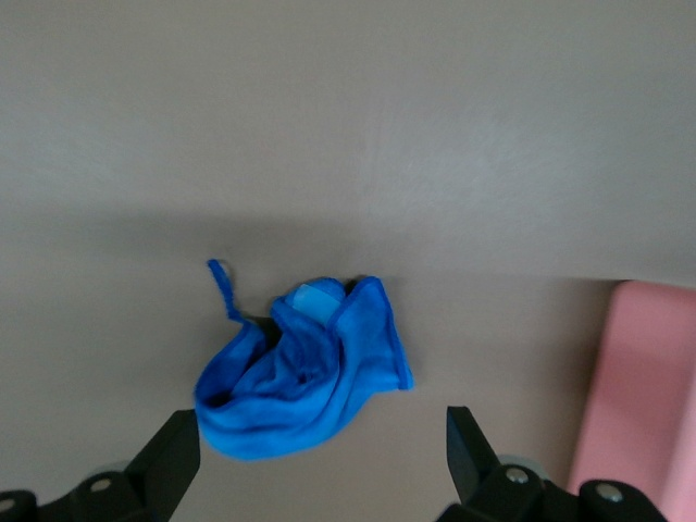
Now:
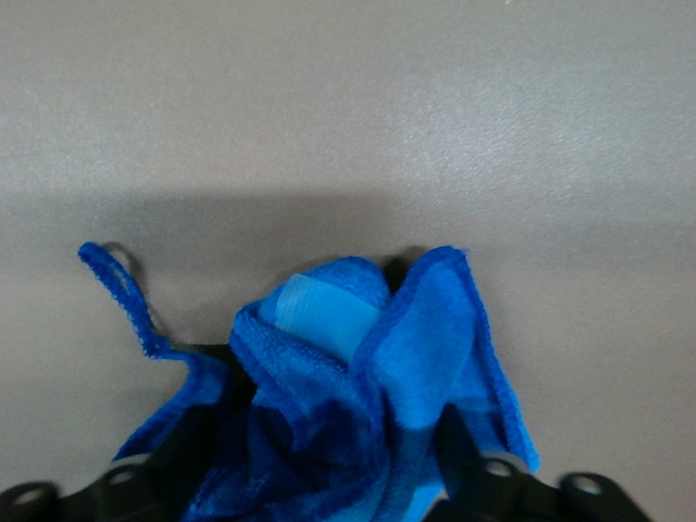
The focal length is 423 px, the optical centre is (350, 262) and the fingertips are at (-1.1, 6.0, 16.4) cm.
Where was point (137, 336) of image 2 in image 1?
[225, 308]
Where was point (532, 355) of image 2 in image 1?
[415, 333]
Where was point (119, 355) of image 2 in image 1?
[214, 317]
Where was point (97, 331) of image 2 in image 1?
[206, 304]
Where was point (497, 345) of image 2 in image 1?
[397, 325]
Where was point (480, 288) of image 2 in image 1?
[391, 296]
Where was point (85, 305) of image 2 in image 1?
[203, 290]
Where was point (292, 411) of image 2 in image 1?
[297, 345]
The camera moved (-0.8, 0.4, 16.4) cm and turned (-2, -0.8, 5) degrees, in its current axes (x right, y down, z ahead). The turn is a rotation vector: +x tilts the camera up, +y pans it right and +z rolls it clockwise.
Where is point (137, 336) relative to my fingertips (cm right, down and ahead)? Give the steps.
Match in image 1: (225, 308)
Lens distortion: small
Without the rotation = (225, 308) rotated by (2, 0.8, -5) degrees = (236, 303)
Disparity in x = 236 - 137 = 99 px
Pixels from centre = 236 - 350 = -114 px
Depth = (focal length * move right - pixels from centre * move ahead) / disparity = (423 * (-0.8) - (-114) * 16.4) / 99 = (-338.4 - (-1869.6)) / 99 = 1531.2 / 99 = 15.5 cm
Right of the camera = (x - centre x) * depth / focal length = (137 - 350) * 15.5 / 423 = -7.8 cm
Down from the camera = (y - centre y) * depth / focal length = (336 - 262) * 15.5 / 423 = 2.7 cm
Offset = (right, down, depth) - fingertips = (-7.8, 2.7, 15.5) - (-1.1, 6.0, 16.4) = (-6.7, -3.3, -0.9) cm
Between the fingers? no
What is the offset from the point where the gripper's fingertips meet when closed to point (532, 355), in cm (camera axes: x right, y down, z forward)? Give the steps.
Match in image 1: (415, 333)
Lens distortion: small
Without the rotation = (415, 333) rotated by (2, 0.8, -5) degrees = (426, 312)
Disparity in x = 426 - 532 = -106 px
Pixels from centre = 426 - 350 = 76 px
Depth = (focal length * move right - pixels from centre * move ahead) / disparity = (423 * (-0.8) - 76 * 16.4) / (-106) = (-338.4 - 1246.4) / (-106) = -1584.8 / (-106) = 15.0 cm
Right of the camera = (x - centre x) * depth / focal length = (532 - 350) * 15.0 / 423 = 6.5 cm
Down from the camera = (y - centre y) * depth / focal length = (355 - 262) * 15.0 / 423 = 3.3 cm
Offset = (right, down, depth) - fingertips = (6.5, 3.3, 15.0) - (-1.1, 6.0, 16.4) = (7.6, -2.7, -1.4) cm
Between the fingers? no
